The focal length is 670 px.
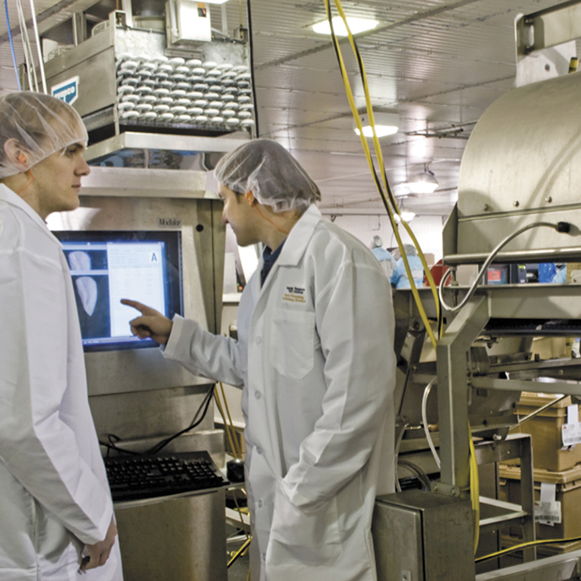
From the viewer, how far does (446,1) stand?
3.92m

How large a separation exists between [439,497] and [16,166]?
43.8 inches

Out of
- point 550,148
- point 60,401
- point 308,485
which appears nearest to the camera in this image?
point 60,401

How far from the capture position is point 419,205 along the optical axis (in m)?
14.2

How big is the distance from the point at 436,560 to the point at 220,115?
1214 millimetres

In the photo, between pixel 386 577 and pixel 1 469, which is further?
pixel 386 577

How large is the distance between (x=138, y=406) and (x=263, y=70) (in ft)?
12.1

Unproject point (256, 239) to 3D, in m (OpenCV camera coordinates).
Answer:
(-0.09, -0.13, 1.71)

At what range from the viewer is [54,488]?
1.16 metres

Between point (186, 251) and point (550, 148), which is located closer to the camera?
point (550, 148)

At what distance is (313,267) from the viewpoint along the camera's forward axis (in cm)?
151

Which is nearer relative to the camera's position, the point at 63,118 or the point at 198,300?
the point at 63,118

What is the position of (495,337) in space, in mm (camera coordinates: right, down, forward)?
(639, 146, 2084)

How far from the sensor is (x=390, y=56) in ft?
15.9

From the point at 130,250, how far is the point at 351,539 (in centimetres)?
96

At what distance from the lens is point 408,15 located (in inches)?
161

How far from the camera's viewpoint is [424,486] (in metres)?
2.39

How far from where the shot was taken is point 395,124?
6570mm

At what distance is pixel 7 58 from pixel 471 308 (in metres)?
4.02

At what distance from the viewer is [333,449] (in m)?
1.39

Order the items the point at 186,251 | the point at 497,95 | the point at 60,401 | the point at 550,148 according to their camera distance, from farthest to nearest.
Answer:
the point at 497,95, the point at 186,251, the point at 550,148, the point at 60,401

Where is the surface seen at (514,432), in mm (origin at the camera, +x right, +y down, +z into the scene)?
(1103, 701, 3293)

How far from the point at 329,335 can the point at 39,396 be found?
1.94ft
